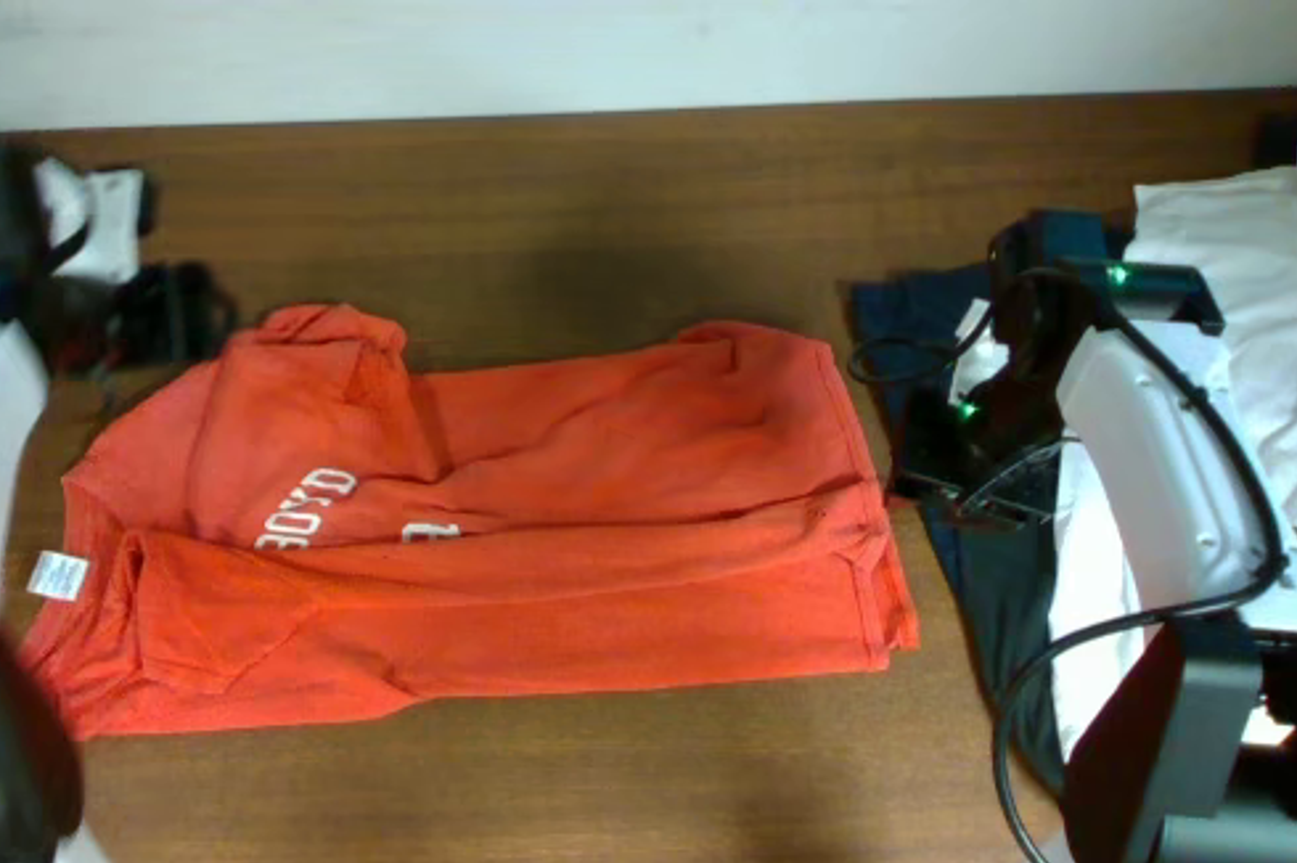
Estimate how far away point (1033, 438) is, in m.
0.686
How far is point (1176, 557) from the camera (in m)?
0.495
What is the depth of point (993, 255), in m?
0.723
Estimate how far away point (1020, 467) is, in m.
0.717
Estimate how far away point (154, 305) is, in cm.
75.7
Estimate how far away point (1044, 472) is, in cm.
76.3
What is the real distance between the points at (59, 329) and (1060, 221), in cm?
55.4
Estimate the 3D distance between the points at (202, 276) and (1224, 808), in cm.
62.0
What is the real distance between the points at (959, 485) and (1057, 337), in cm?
16.0
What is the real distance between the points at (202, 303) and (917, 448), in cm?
46.0
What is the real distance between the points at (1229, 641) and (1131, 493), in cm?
10.5
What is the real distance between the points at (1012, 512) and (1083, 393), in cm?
20.3
